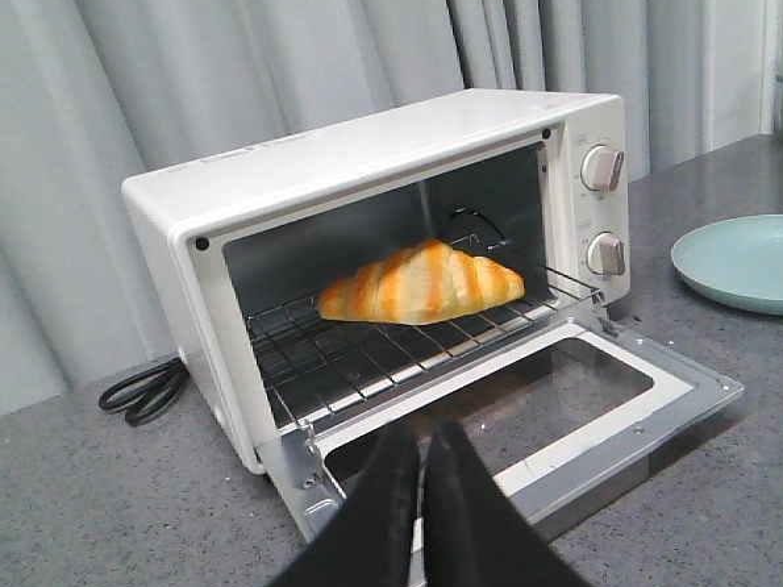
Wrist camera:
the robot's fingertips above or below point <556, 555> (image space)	above
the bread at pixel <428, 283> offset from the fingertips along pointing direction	13.0 in
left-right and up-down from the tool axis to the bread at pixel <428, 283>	right 0.4 in / down 3.5 in
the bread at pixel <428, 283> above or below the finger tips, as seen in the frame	above
